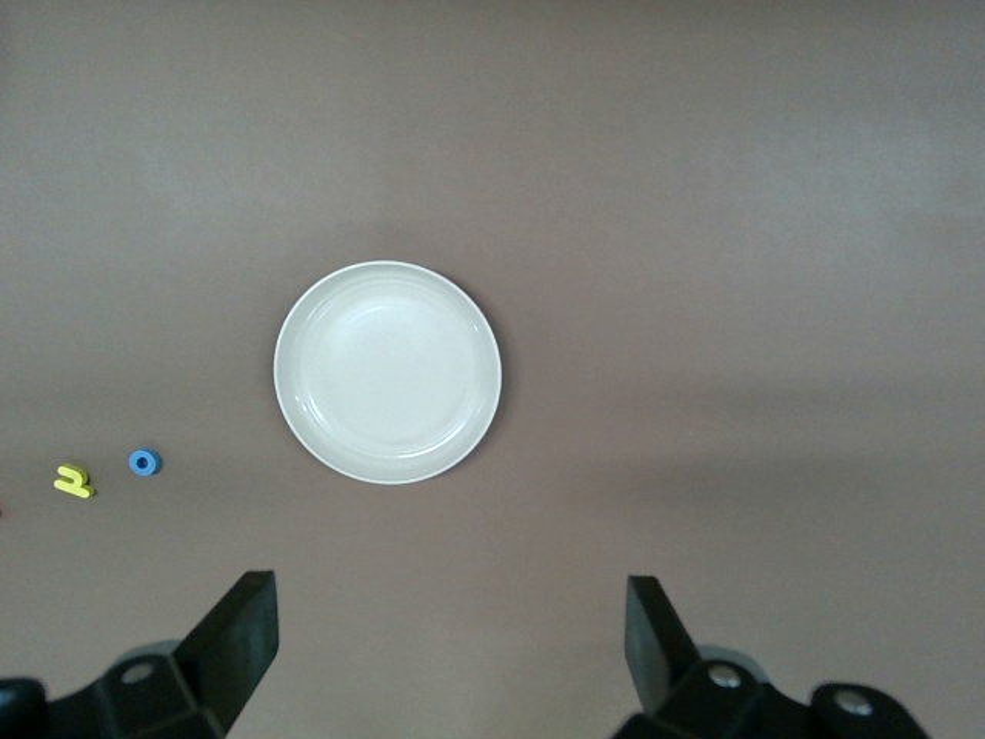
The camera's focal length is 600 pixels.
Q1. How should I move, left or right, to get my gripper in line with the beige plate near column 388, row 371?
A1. Left

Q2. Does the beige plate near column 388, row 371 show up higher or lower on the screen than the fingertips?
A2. Higher

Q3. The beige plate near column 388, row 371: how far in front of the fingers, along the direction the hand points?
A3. Approx. 38.4 centimetres

